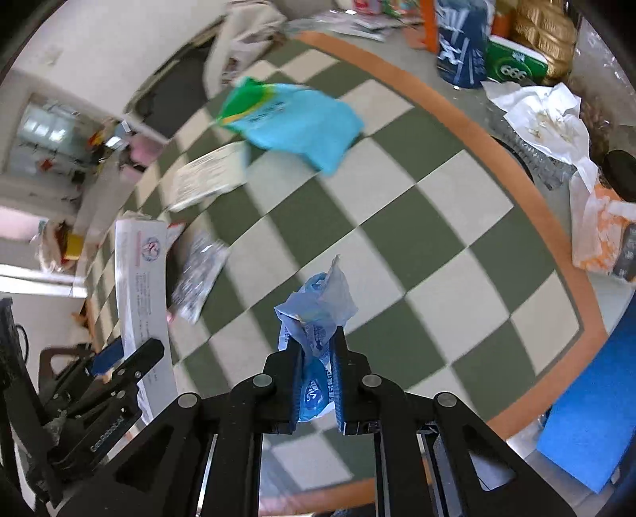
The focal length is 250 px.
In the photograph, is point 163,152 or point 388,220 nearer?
point 388,220

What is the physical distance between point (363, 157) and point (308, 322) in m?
0.196

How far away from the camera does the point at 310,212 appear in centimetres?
24.4

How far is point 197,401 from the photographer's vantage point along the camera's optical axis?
6.3 cm

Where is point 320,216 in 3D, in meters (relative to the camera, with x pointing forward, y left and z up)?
(0.239, -0.003, 0.052)

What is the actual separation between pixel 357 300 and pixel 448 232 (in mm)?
104

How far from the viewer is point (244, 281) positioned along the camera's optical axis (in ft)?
0.853

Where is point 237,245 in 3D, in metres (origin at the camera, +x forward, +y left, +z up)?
(0.270, 0.091, 0.027)

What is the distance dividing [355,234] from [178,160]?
338 mm

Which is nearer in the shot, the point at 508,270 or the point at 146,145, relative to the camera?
the point at 508,270

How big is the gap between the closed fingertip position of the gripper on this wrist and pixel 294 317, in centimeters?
3.4

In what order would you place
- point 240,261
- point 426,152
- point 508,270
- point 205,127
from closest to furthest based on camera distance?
point 508,270, point 426,152, point 240,261, point 205,127

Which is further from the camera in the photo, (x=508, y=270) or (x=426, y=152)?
(x=426, y=152)

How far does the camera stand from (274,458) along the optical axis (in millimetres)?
220

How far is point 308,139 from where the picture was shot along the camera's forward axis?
22.0 centimetres

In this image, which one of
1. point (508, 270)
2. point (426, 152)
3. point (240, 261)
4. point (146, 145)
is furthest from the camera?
point (146, 145)

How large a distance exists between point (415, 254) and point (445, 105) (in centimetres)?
18.2

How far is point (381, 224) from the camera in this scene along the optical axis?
218mm

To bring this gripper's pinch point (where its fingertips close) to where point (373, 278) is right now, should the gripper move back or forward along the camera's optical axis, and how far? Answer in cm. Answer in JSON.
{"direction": "forward", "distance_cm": 8.5}

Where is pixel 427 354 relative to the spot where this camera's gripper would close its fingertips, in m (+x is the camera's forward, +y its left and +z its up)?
(0.059, -0.095, -0.037)

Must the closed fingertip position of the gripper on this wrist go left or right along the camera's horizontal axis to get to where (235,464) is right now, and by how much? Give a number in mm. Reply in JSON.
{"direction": "left", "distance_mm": 20}

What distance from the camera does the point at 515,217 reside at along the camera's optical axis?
0.566 ft

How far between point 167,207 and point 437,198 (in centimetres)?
37.7

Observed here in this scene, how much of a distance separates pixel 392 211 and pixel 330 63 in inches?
10.15

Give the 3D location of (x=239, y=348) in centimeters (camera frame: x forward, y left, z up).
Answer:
(25.1, 8.4, -8.7)

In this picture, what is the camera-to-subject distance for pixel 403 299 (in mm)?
204

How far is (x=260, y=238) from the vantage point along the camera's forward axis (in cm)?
26.0
